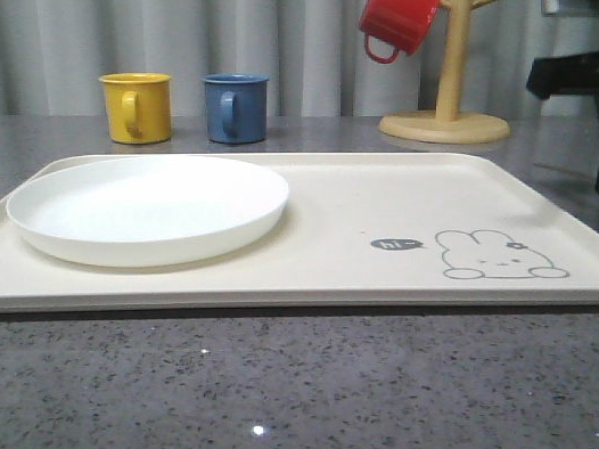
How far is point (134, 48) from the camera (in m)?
0.81
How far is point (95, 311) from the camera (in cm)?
27.1
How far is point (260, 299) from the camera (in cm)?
26.7
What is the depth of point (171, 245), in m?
0.30
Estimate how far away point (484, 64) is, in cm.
76.2
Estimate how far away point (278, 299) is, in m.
0.27
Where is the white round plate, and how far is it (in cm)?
(57, 210), 40.3 cm
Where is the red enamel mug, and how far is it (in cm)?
(400, 18), 60.9 cm
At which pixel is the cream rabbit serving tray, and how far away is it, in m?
(535, 246), 0.346 m
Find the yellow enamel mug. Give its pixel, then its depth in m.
(137, 103), 0.586 m
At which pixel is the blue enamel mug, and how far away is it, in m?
(235, 100), 0.587 m
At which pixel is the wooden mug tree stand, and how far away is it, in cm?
(446, 123), 66.5 cm
